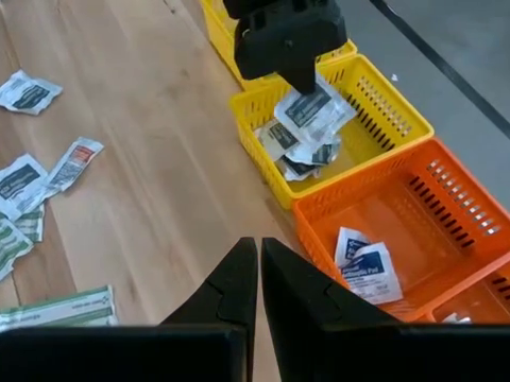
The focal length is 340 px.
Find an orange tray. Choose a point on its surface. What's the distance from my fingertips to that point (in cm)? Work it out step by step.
Where the fingertips would meet: pixel (264, 250), depth ≈ 10.9 cm
Orange tray: pixel (415, 202), depth ≈ 33.1 cm
Forward = object depth - fingertip depth = 33.1 - 10.9 = 22.2 cm
Right of the fingertips ≈ 16.8 cm
Down from the fingertips ≈ -0.8 cm
Distance = √(forward² + right² + down²) = √(22.2² + 16.8² + (-0.8)²) = 27.9 cm
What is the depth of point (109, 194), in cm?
32.0
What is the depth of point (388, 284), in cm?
28.4
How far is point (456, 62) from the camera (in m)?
1.766
